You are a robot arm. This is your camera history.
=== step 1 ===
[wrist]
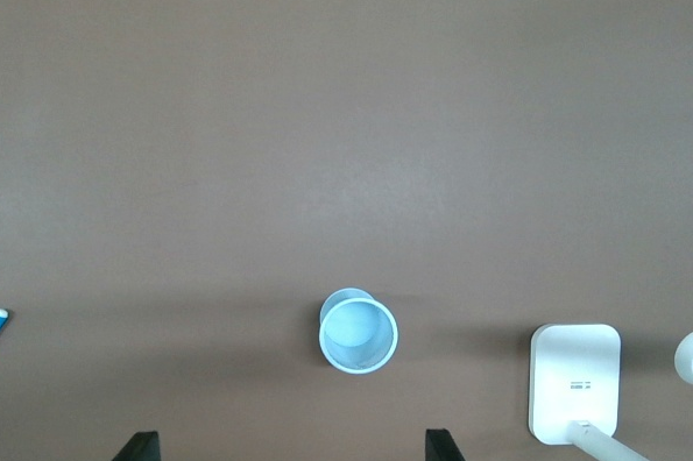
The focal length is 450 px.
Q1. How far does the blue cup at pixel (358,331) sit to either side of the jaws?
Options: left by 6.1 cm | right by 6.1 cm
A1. right by 6.1 cm

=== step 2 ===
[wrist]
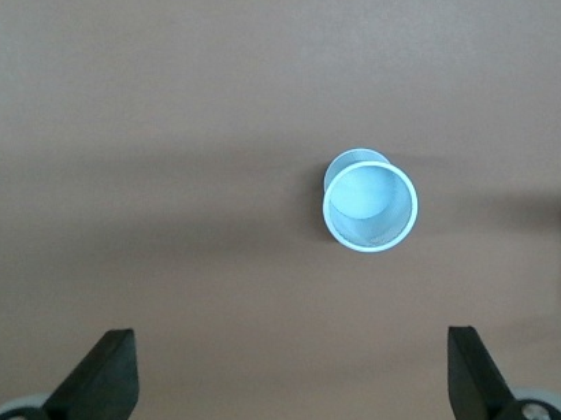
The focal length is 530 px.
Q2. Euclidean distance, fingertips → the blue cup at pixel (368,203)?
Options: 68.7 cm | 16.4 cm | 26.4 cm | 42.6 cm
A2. 42.6 cm

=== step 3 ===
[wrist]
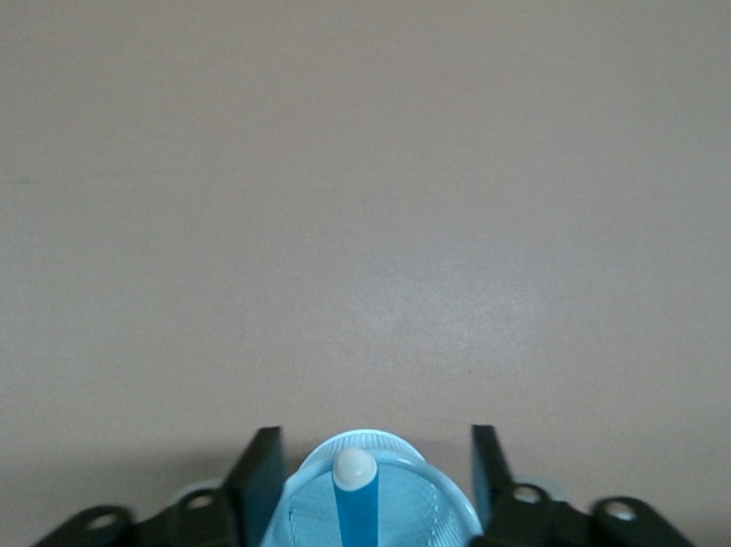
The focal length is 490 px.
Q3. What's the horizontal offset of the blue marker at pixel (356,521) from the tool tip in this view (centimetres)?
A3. left by 0.8 cm

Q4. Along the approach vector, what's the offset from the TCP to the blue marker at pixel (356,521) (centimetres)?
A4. 1.3 cm

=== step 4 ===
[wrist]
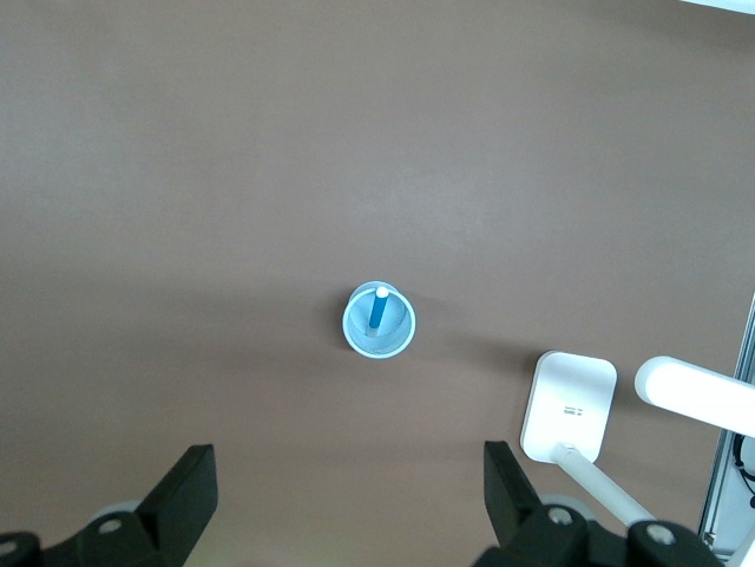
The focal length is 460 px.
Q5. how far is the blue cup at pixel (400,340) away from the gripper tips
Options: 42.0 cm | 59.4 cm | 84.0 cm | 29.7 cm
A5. 42.0 cm

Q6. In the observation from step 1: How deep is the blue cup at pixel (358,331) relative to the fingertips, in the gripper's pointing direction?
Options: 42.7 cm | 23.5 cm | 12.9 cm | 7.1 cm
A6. 42.7 cm

